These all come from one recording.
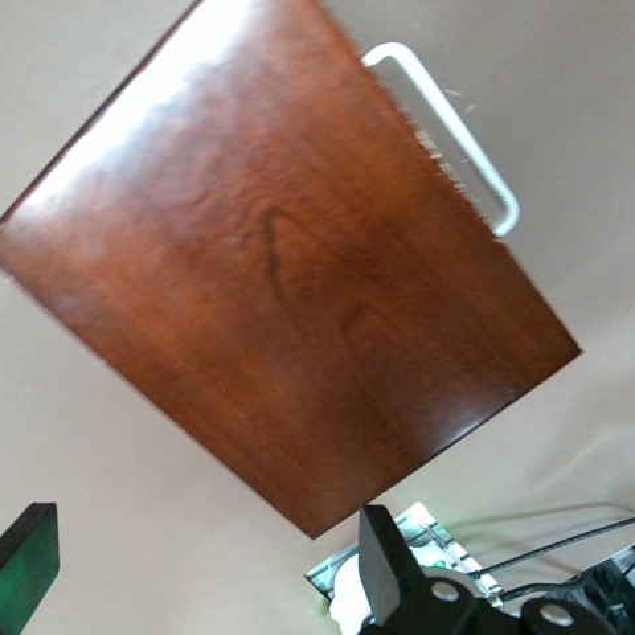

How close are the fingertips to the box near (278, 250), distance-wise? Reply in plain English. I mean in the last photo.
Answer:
Around 205 mm to the box near (278, 250).
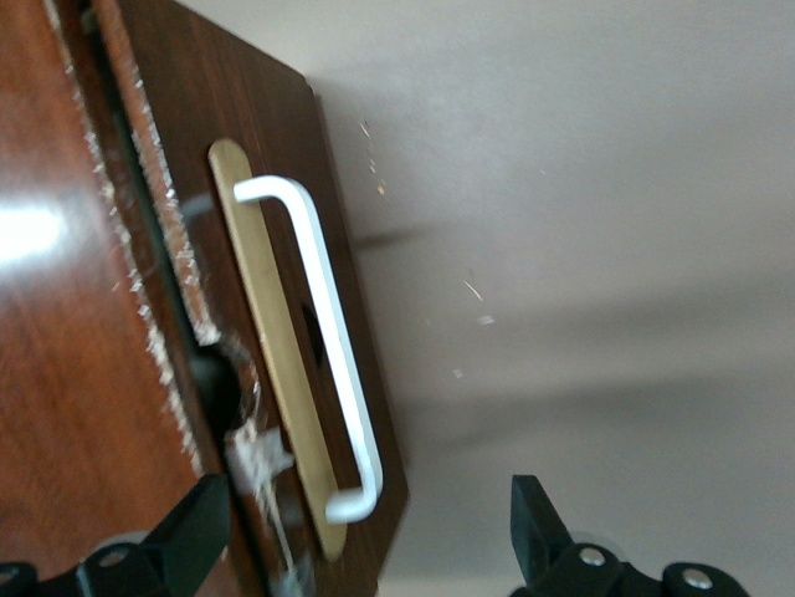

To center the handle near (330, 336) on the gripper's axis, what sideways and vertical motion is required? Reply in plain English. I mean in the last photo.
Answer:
Correction is 22 mm to the left and 43 mm up.
